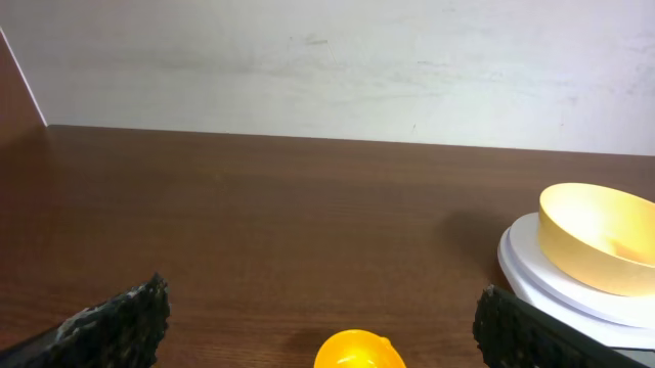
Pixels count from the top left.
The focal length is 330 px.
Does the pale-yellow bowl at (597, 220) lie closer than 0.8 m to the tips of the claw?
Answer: Yes
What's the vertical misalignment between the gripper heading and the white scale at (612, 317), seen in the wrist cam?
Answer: 0.139 m down
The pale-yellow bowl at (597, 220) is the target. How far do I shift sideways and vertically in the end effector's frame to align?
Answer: 0.276 m right, 0.109 m down
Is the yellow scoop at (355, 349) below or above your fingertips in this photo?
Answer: Below
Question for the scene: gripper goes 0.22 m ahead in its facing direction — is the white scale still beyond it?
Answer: No
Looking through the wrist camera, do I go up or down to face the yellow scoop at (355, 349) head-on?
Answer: Down
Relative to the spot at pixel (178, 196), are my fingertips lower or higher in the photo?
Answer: Lower
